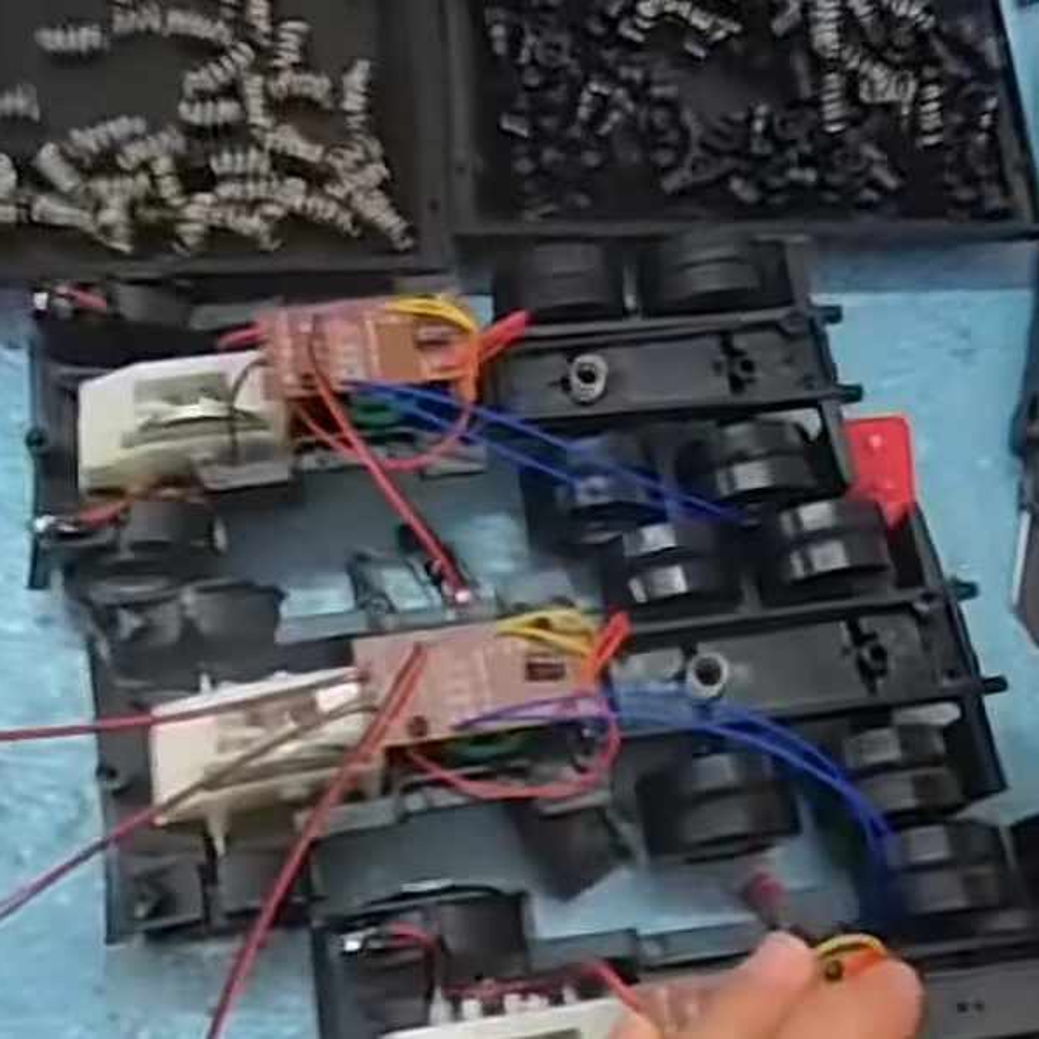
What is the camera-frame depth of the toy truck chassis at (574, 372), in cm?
31.1
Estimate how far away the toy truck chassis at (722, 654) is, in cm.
28.6
